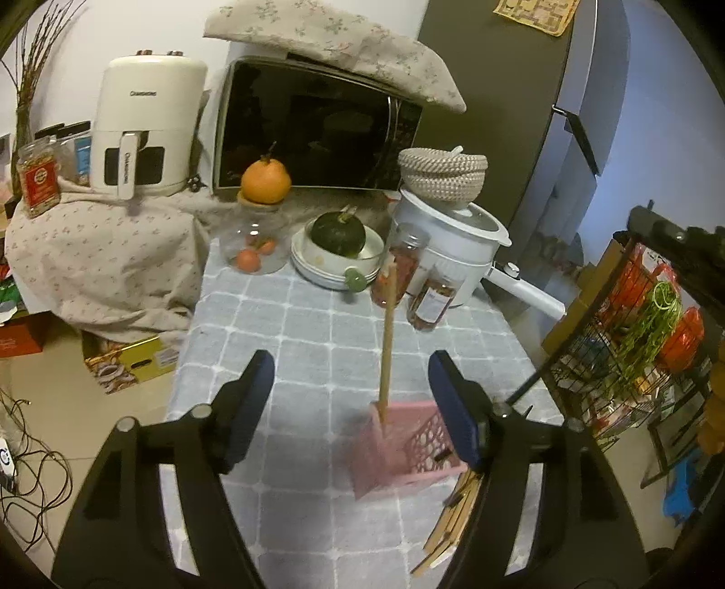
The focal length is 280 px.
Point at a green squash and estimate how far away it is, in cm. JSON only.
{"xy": [338, 232], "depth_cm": 47.3}
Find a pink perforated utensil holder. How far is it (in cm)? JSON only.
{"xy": [398, 456], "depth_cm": 27.2}
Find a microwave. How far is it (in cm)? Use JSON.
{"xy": [338, 129], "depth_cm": 49.6}
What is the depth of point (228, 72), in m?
0.328
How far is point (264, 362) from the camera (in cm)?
10.4
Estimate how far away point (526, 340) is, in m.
1.067
